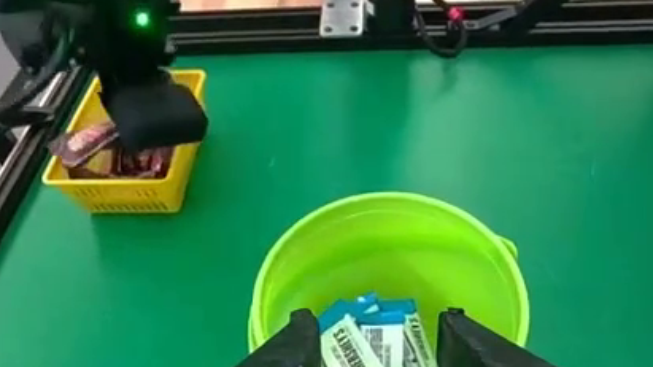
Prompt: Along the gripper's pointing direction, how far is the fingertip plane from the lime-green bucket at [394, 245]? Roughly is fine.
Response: 9 inches.

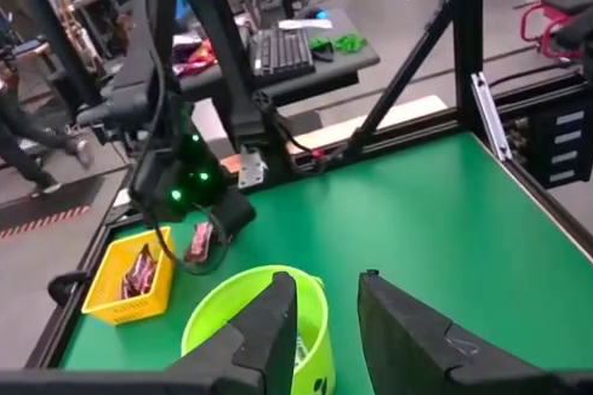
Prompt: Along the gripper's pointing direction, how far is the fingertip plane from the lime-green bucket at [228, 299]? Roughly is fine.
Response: 11 inches.

